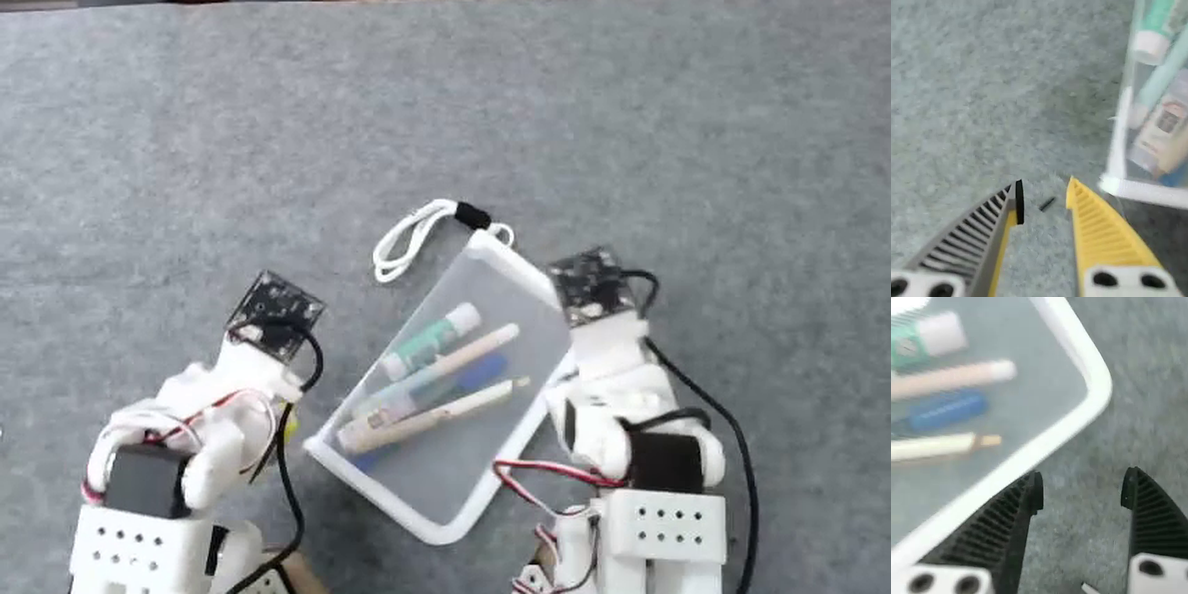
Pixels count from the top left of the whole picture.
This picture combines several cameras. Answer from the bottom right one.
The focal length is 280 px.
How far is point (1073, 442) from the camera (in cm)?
17.0
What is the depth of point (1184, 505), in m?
0.179
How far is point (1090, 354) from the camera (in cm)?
17.3
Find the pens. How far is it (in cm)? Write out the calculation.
Pixel: (944, 380)
Edges: (940, 369), (944, 391)
Span in pixels = sqrt((944 - 940)**2 + (391 - 369)**2) = 22 px
Actual span ~ 1.2 cm
Distance = focal length * actual span / span in pixels = 280 * 1.2 / 22 = 15.3 cm
